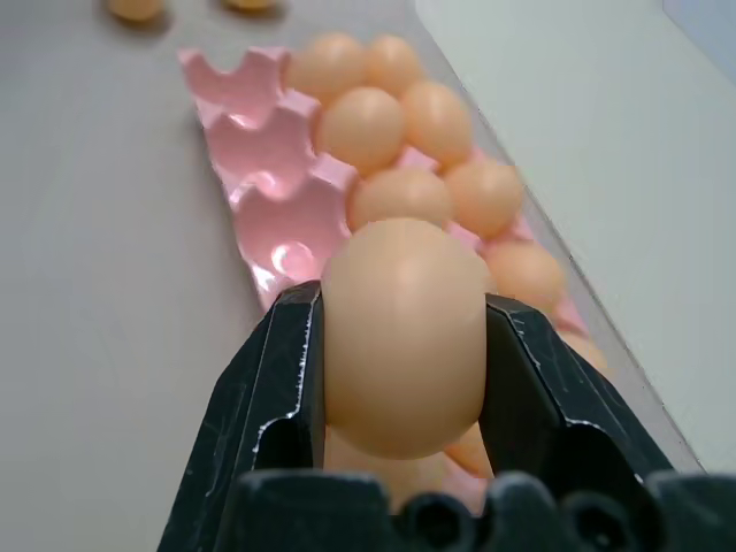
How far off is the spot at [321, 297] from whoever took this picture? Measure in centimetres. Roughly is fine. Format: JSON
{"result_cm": 9}

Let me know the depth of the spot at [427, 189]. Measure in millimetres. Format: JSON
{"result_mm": 194}

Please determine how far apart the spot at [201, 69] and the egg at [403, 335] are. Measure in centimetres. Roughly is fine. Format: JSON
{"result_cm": 20}

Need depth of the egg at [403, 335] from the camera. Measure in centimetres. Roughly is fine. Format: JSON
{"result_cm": 8}

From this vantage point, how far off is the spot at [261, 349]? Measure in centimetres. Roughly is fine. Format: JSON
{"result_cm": 7}

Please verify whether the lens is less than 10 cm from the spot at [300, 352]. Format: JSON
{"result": true}

